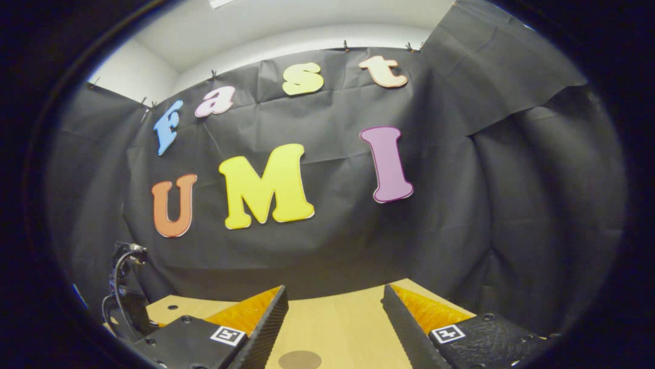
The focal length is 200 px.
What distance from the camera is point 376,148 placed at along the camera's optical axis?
2.260 feet

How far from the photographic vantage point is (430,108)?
2.392 ft

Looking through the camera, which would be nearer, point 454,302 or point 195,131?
point 454,302

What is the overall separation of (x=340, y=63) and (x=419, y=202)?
2.874 ft

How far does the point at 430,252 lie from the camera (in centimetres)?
63.1

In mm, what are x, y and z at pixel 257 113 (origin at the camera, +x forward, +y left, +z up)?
(788, 319, 372)

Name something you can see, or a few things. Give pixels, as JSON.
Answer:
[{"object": "coaster", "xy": [299, 361]}]

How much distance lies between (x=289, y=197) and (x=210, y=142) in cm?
49.9

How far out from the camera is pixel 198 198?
2.306 ft

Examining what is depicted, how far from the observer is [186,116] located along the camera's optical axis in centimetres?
80.2

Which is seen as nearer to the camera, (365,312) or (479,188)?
(365,312)

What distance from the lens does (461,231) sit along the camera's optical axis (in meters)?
0.625

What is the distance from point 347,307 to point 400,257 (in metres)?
0.296

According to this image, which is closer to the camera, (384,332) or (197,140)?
(384,332)

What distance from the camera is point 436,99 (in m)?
0.736

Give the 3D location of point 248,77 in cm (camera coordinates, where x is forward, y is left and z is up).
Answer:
(83.2, 43.0, 66.6)

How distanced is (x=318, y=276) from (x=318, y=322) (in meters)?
0.216

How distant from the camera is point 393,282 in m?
0.641
